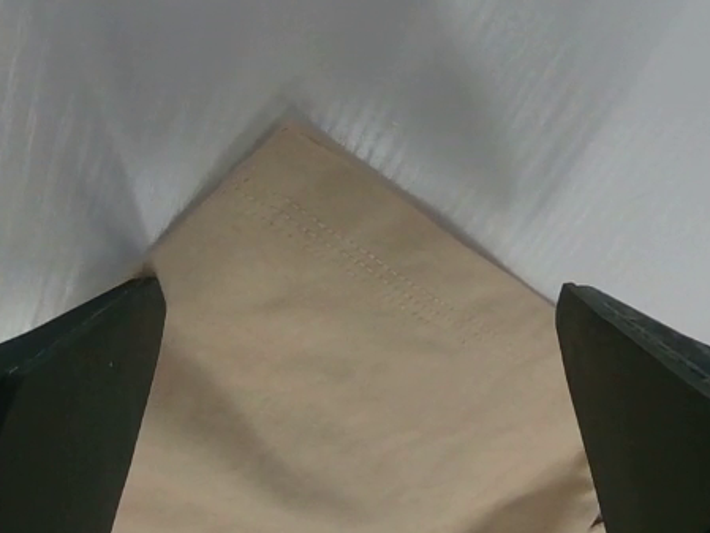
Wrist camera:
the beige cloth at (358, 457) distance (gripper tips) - 0.082m
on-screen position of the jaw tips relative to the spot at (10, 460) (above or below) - above
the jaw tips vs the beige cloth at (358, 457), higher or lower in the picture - higher
